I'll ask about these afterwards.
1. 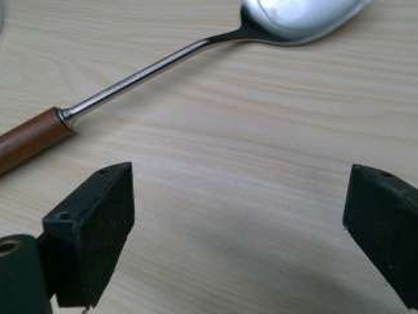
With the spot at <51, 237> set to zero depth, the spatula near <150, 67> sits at 11.7 cm.
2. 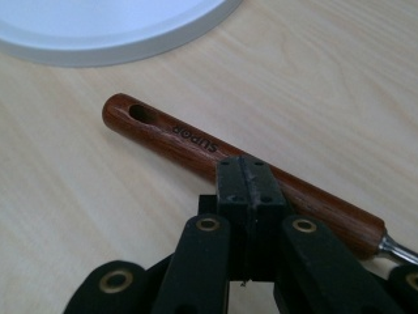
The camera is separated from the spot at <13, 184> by 13.4 cm.
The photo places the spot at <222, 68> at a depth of 16.1 cm.
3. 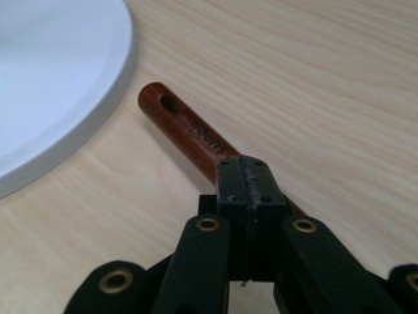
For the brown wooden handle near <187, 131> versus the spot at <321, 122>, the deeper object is the spot at <321, 122>.
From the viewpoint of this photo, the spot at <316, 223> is 7.2 cm away.
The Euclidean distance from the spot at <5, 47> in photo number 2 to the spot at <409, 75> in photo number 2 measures 23.0 cm.
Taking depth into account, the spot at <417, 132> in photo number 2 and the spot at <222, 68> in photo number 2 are 10.5 cm apart.
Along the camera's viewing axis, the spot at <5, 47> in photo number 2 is 16.4 cm out.
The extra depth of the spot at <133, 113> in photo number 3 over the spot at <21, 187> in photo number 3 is 2.2 cm.
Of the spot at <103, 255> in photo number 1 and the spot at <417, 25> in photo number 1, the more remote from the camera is the spot at <417, 25> in photo number 1.
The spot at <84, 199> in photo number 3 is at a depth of 13.2 cm.
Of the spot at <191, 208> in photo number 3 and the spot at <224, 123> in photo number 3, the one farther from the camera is the spot at <224, 123> in photo number 3.
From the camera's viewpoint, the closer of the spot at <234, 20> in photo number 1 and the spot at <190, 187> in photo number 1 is the spot at <190, 187> in photo number 1.
